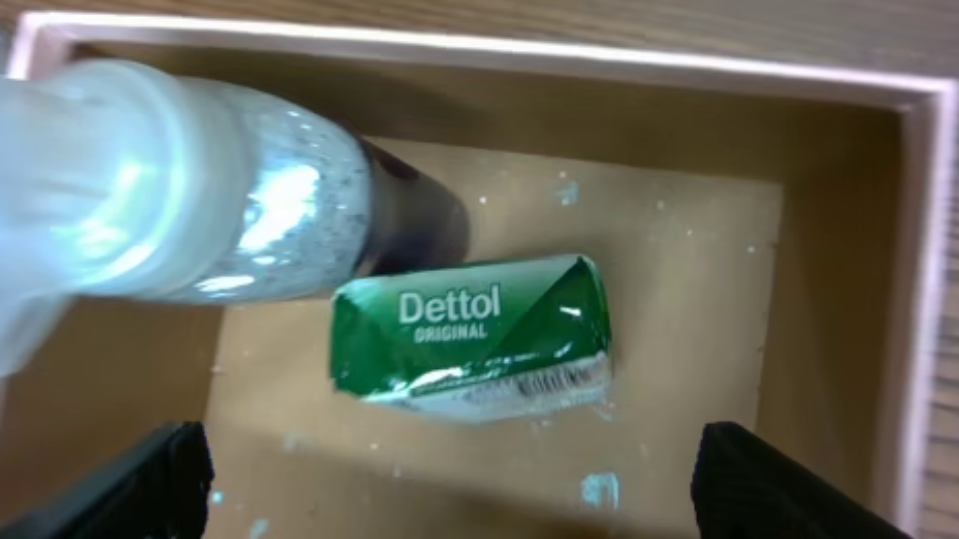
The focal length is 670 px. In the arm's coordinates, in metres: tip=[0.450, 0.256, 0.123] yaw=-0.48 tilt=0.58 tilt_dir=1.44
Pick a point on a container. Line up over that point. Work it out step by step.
Container: at (751, 312)
Spot straight below the gripper: (490, 409)
Offset right in the picture ≈ 0.069 m
Offset up in the picture ≈ 0.020 m
Picture right, in the arm's axes = (cos(yaw), sin(yaw)) = (cos(-0.48), sin(-0.48)) = (0.887, -0.462)
Picture up, in the arm's axes = (-sin(yaw), cos(yaw)) = (0.462, 0.887)
Move = offset right × picture right + offset up × picture up = 0.069 × (0.887, -0.462) + 0.020 × (0.462, 0.887) = (0.070, -0.014) m
Target = tip + move = (0.450, 0.256) + (0.070, -0.014) = (0.520, 0.242) m
Length of the move = √(0.070² + (-0.014)²) = 0.071 m
Lined up before the move (within 0.02 m)? 0.071 ≥ 0.02, so no
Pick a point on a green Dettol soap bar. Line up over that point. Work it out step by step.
Green Dettol soap bar: at (472, 343)
Spot straight below the gripper: (490, 409)
Offset right in the picture ≈ -0.003 m
Offset up in the picture ≈ 0.014 m
Picture right, in the arm's axes = (cos(yaw), sin(yaw)) = (cos(-0.48), sin(-0.48)) = (0.887, -0.462)
Picture up, in the arm's axes = (-sin(yaw), cos(yaw)) = (0.462, 0.887)
Move = offset right × picture right + offset up × picture up = -0.003 × (0.887, -0.462) + 0.014 × (0.462, 0.887) = (0.004, 0.014) m
Target = tip + move = (0.450, 0.256) + (0.004, 0.014) = (0.454, 0.270) m
Length of the move = √(0.004² + 0.014²) = 0.015 m
Lined up before the move (within 0.02 m)? 0.015 < 0.02, so yes
